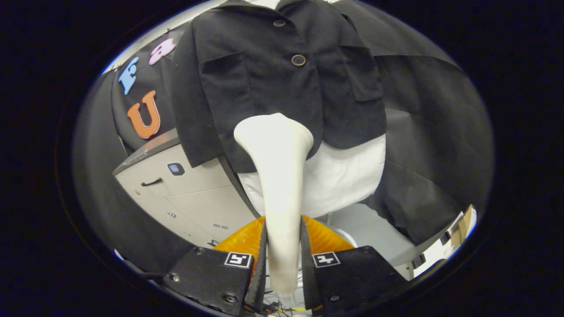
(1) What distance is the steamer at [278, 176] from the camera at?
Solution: 13.0 cm.
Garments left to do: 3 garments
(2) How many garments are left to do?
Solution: 3 garments
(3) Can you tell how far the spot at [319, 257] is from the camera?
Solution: 6.1 cm.
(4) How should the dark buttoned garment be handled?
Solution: Hold the fabric gently and avoid pulling on its buttons.
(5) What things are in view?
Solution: Jacket, white cloth, white tool, colored letters, pale cabinet, gripper
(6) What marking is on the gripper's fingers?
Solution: Black and white square markers
